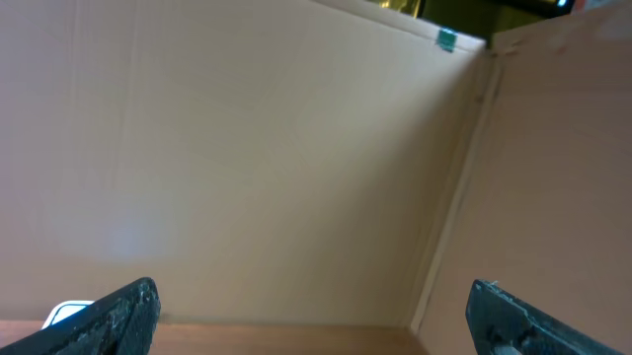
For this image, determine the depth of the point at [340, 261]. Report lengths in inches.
I'd estimate 30.6 inches.
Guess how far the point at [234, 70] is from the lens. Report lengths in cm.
It's roughly 62.6 centimeters from the lens.
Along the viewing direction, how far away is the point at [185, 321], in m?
It's 0.733 meters away.
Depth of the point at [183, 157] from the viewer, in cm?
It's 64.5 centimeters away.
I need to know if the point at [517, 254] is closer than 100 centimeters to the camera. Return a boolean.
true
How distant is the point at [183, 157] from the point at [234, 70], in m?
About 0.202 meters apart.
